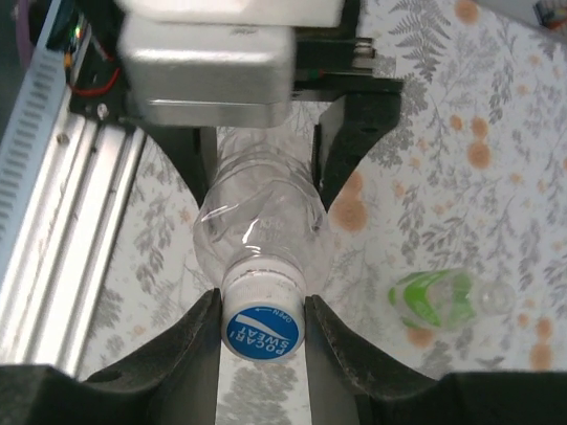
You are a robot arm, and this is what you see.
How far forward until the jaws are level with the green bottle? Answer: Around 14.1 cm to go.
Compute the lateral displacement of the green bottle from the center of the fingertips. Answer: Close to 17.5 cm to the right.
